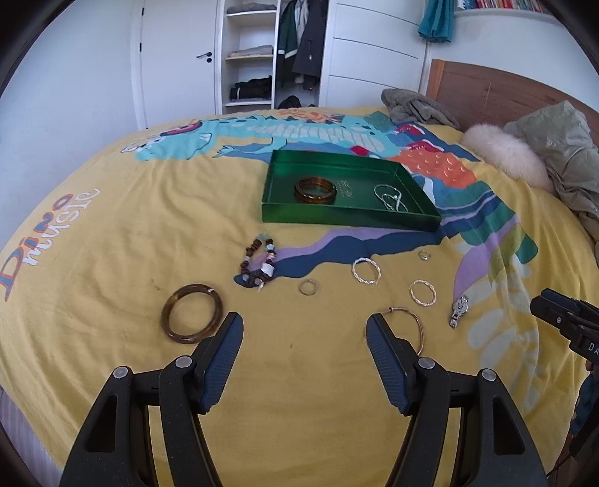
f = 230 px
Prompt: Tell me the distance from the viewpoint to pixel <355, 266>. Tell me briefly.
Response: It's about 291 mm away.

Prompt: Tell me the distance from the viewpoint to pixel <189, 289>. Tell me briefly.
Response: It's about 250 mm away.

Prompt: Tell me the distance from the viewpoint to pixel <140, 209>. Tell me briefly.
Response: It's about 349 mm away.

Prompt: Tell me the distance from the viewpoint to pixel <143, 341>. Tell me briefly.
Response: It's about 192 mm away.

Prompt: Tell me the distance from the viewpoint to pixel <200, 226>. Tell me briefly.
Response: It's about 328 mm away.

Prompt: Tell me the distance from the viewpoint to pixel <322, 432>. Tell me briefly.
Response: It's about 156 mm away.

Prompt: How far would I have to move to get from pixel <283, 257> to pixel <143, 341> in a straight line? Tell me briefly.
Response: It comes to 200 mm.

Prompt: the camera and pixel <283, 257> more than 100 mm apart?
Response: yes

